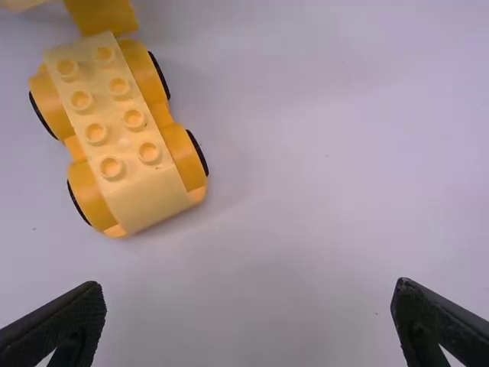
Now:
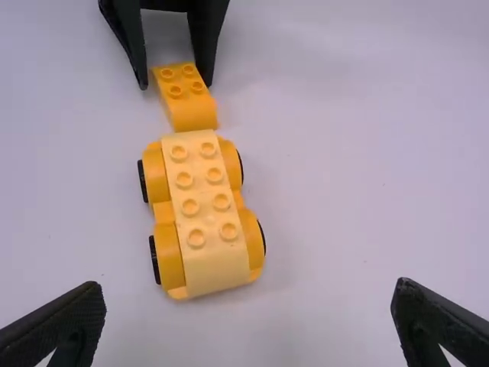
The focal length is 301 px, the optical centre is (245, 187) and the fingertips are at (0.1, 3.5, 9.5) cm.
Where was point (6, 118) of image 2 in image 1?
out of view
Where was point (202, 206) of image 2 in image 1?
[111, 130]
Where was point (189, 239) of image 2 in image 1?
[102, 172]
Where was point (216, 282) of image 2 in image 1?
[152, 212]
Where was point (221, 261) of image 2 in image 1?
[148, 188]
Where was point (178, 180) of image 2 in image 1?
[74, 103]
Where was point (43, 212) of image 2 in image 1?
out of view
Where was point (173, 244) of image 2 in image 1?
[91, 181]
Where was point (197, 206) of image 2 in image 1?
[104, 131]
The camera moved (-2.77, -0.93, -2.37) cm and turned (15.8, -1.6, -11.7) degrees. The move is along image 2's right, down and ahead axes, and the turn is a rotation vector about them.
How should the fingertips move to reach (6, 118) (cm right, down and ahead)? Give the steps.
Same point in image 1: out of view, so can't triangulate
Estimated depth ~ 19.6 cm
Right of the camera ~ -15.8 cm
Down from the camera ~ -4.5 cm
From the fingertips = (right, down, depth) - fingertips = (-15.8, -4.5, 19.6) - (0.1, 3.5, 9.5) = (-15.9, -8.0, 10.1) cm
If I closed now, would that point be between the fingertips? no
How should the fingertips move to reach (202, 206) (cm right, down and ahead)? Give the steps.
Same point in image 1: (111, 130)
Lens distortion: small
Corrected for the turn = (111, 130) rotated by (-15.8, 1.6, 11.7) degrees = (130, 189)
Shift in x = 130 - 202 = -72 px
Pixels from centre = 130 - 245 = -115 px
Depth = (focal length * move right - pixels from centre * move ahead) / shift = (301 * (-2.77) - (-115) * (-2.37)) / (-72) = (-833.77 - 272.55) / (-72) = -1106.32 / (-72) = 15.4 cm
Right of the camera = (x - centre x) * depth / focal length = (202 - 245) * 15.4 / 301 = -2.2 cm
Down from the camera = (y - centre y) * depth / focal length = (206 - 187) * 15.4 / 301 = 1.0 cm
From the fingertips = (right, down, depth) - fingertips = (-2.2, 1.0, 15.4) - (0.1, 3.5, 9.5) = (-2.3, -2.5, 5.9) cm
If I closed now, would that point be between the fingertips? no
